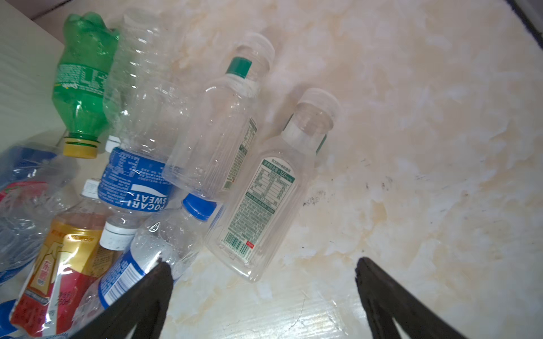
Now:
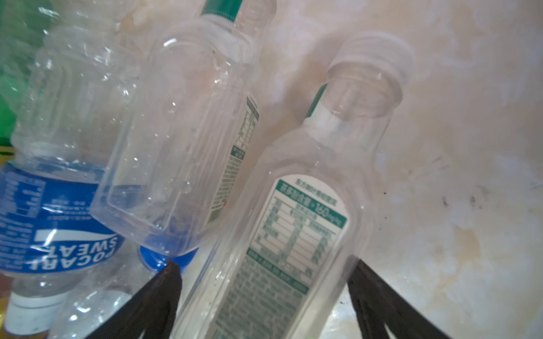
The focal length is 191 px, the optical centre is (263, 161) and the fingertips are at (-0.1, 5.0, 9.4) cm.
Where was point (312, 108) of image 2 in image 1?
[285, 126]
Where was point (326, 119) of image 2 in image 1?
[292, 132]
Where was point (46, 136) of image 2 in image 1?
[141, 134]
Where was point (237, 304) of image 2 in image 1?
[240, 219]
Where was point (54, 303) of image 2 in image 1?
[129, 234]
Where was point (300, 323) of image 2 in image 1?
[270, 227]
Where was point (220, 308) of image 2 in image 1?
[230, 221]
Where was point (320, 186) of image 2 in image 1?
[283, 163]
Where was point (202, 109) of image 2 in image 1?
[226, 123]
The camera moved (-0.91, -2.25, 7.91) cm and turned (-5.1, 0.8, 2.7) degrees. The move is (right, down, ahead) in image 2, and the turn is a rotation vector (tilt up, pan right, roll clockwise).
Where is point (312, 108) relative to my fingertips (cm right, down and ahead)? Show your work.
Match in image 1: (285, 126)
Lens distortion: small
Without the rotation = (285, 126) rotated by (5.1, -0.8, -2.7) degrees = (281, 107)
Parallax in x = 281 - 312 = -31 px
Pixels from centre = 281 - 263 = 18 px
Depth = (focal length * move right - pixels from centre * move ahead) / parallax = (191 * (-0.91) - 18 * 7.91) / (-31) = (-173.81 - 142.38) / (-31) = -316.19 / (-31) = 10.2 cm
Right of the camera ~ 2.6 cm
Down from the camera ~ -2.6 cm
Offset = (right, down, depth) - fingertips = (2.6, -2.6, 10.2) - (-0.1, 5.0, 9.4) = (2.7, -7.6, 0.8) cm
Would closing now pinch that exact spot? no
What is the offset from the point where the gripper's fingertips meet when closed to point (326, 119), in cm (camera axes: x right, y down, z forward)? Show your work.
Match in image 1: (292, 132)
Lens distortion: small
Without the rotation = (292, 132) rotated by (5.1, -0.8, -2.7) degrees = (288, 113)
Parallax in x = 288 - 326 = -38 px
Pixels from centre = 288 - 263 = 25 px
Depth = (focal length * move right - pixels from centre * move ahead) / parallax = (191 * (-0.91) - 25 * 7.91) / (-38) = (-173.81 - 197.75) / (-38) = -371.56 / (-38) = 9.8 cm
Right of the camera ~ 3.2 cm
Down from the camera ~ -2.0 cm
Offset = (right, down, depth) - fingertips = (3.2, -2.0, 9.8) - (-0.1, 5.0, 9.4) = (3.3, -7.0, 0.4) cm
Would closing now pinch that exact spot? no
